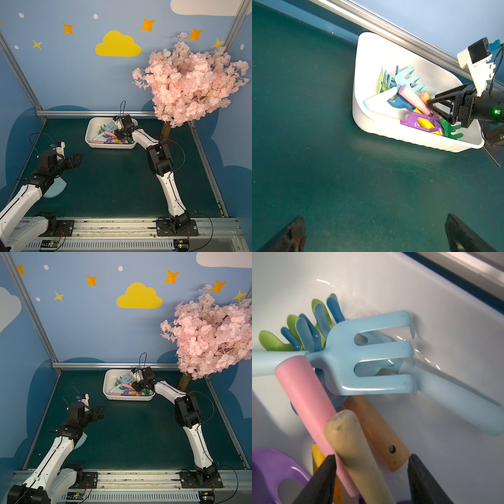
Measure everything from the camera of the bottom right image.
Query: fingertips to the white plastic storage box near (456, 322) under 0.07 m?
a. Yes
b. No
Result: b
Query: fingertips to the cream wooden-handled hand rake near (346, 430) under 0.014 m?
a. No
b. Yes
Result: a
